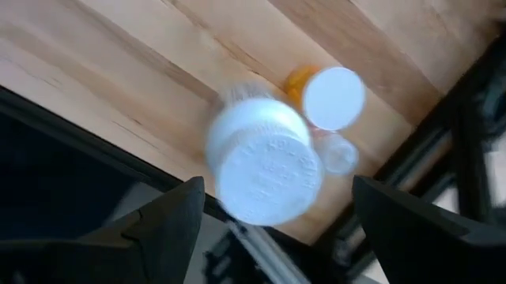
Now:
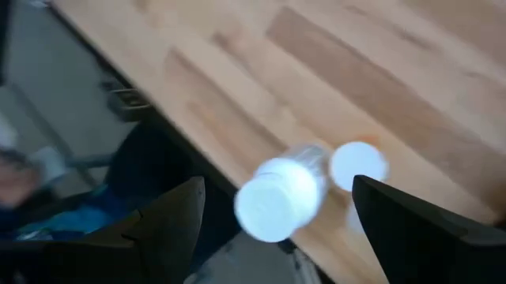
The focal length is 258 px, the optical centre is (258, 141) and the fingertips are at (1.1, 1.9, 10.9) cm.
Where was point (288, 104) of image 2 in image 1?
[207, 25]
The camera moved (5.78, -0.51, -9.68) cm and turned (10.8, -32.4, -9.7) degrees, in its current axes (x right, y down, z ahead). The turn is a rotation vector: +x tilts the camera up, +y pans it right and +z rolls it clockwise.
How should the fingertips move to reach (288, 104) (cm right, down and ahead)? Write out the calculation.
Match in image 1: (207, 25)
Lens distortion: small
With the camera's turn undone = (207, 25) rotated by (-10.8, 32.4, 9.7) degrees = (373, 80)
Shift in x = 373 - 288 = 85 px
Pixels from centre = 373 - 258 = 115 px
Depth = (focal length * move right - pixels from centre * move ahead) / shift = (258 * 5.78 - 115 * (-9.68)) / 85 = (1491.24 - (-1113.2)) / 85 = 2604.44 / 85 = 30.6 cm
Right of the camera = (x - centre x) * depth / focal length = (288 - 258) * 30.6 / 258 = 3.6 cm
Down from the camera = (y - centre y) * depth / focal length = (104 - 141) * 30.6 / 258 = -4.4 cm
Offset = (right, down, depth) - fingertips = (3.6, -4.4, 30.6) - (1.1, 1.9, 10.9) = (2.5, -6.3, 19.7) cm
Between the fingers? no
